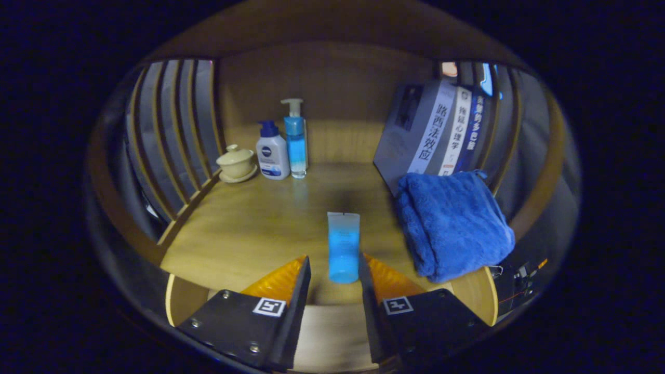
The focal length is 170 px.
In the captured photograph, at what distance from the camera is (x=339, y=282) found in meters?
0.162

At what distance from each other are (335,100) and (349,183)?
0.211m

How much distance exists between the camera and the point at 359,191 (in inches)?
12.60

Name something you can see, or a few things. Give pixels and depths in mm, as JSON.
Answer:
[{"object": "white pump bottle", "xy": [273, 155], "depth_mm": 303}, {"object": "wooden countertop", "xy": [249, 223], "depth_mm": 236}, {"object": "light blue tube", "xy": [343, 244], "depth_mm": 186}, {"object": "folded blue towel", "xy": [454, 225], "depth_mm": 162}, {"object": "cream lidded cup", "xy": [236, 162], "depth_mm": 290}, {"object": "blue pump bottle", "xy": [296, 140], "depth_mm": 300}]

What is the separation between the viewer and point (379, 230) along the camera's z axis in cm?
23.6

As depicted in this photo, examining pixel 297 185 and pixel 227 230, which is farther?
pixel 297 185

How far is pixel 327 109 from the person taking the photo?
33.2 centimetres

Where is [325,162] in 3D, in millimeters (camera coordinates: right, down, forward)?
(-30, -92, 423)

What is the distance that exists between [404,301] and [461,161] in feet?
0.953

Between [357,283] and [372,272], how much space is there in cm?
7.7

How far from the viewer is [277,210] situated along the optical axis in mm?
266

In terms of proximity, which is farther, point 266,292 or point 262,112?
point 262,112

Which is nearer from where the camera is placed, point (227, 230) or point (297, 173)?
point (227, 230)

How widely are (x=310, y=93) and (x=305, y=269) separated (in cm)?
36.4

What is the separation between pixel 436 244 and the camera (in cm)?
15.2

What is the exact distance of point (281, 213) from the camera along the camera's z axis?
262 millimetres

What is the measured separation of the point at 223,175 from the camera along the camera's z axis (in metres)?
0.314

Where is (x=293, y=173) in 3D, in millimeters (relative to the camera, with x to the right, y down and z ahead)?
(-93, -50, 349)
